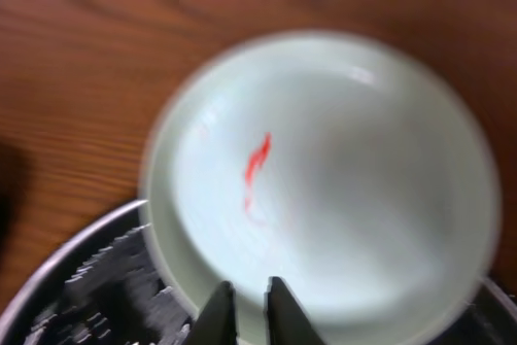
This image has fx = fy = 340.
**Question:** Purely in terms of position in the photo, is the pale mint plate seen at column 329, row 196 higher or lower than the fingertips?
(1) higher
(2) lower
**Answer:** (1) higher

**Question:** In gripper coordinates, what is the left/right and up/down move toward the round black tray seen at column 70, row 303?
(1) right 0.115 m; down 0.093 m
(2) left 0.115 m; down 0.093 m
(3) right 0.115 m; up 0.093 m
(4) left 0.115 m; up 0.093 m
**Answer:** (2) left 0.115 m; down 0.093 m

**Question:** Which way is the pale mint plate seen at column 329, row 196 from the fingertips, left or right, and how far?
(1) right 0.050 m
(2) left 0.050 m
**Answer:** (1) right 0.050 m

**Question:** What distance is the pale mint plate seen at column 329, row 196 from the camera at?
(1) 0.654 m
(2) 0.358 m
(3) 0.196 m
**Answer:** (3) 0.196 m

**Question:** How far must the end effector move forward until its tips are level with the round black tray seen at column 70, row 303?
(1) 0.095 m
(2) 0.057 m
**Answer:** (1) 0.095 m

